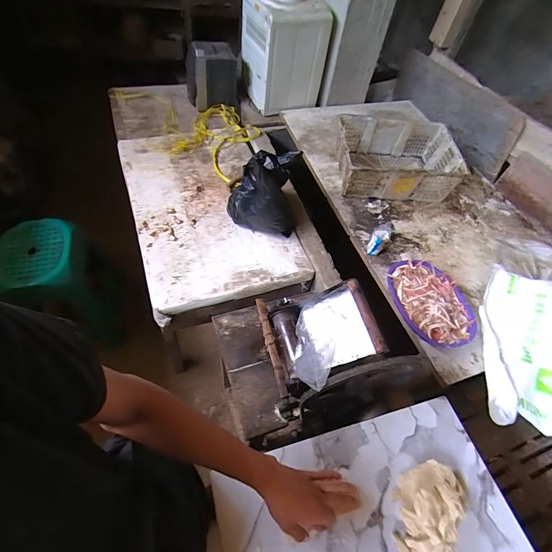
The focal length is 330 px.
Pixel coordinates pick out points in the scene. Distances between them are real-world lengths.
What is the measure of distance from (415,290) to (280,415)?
0.549 metres

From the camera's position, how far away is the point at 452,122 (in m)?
1.634

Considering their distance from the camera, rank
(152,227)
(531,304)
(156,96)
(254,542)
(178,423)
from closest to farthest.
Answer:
(178,423)
(254,542)
(531,304)
(152,227)
(156,96)

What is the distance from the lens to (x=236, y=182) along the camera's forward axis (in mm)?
1351

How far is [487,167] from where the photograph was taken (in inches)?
60.98

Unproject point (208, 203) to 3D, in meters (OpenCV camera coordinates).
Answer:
(-0.262, -0.282, 1.293)

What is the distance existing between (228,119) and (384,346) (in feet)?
4.824

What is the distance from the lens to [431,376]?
981 mm

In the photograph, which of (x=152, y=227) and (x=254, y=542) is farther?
(x=152, y=227)

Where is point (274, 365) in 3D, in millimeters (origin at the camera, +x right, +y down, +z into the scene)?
(-3, 188, 696)

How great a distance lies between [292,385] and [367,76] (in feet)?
5.386

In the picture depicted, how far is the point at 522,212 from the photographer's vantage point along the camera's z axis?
1393 mm

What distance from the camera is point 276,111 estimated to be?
166.2cm

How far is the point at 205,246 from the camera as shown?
117.0cm

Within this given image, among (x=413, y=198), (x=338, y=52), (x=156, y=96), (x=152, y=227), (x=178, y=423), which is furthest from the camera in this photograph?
(x=156, y=96)

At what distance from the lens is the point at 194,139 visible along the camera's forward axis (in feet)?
4.994

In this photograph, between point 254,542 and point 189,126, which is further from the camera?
point 189,126

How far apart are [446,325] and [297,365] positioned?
0.532m

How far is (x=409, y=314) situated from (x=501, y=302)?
271 millimetres

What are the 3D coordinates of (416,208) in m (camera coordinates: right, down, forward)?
(0.570, -0.275, 1.347)

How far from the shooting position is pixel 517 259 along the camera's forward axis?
119.1 centimetres

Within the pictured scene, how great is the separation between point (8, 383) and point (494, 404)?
1.050 metres

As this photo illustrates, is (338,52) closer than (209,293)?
No
